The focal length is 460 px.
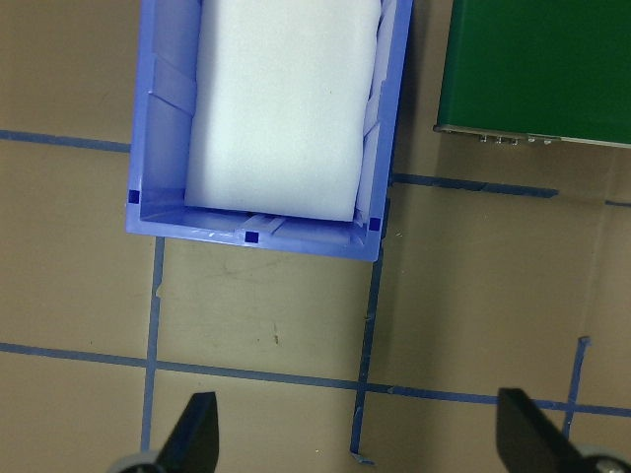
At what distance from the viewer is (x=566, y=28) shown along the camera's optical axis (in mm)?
407

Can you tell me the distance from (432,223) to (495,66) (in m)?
0.168

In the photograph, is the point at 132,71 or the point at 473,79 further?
the point at 132,71

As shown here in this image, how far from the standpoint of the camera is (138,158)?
0.358 meters

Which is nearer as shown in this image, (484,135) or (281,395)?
(484,135)

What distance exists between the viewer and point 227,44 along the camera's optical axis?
44.9cm

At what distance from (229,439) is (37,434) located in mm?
227

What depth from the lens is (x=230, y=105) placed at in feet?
1.493

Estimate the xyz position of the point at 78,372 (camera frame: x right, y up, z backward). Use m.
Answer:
(-0.278, -0.157, -0.526)

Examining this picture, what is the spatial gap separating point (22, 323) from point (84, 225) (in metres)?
0.138

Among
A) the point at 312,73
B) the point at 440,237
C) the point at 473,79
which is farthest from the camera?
the point at 440,237

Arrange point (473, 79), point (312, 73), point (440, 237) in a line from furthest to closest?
point (440, 237), point (312, 73), point (473, 79)

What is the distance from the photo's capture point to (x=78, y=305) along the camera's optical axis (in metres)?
0.516

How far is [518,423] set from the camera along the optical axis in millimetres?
126

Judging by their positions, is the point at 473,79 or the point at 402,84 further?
the point at 402,84

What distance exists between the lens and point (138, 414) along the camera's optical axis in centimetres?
53.1

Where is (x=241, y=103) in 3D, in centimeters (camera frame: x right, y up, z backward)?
(-7.8, 13.3, -45.5)

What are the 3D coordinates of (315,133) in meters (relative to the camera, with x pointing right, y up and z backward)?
(-0.004, 0.104, -0.458)

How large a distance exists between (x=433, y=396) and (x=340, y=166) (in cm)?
28.3

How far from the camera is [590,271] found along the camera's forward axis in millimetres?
501

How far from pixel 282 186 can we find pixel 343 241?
11.9cm

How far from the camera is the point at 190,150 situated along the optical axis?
0.459m

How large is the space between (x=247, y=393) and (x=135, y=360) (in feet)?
0.441
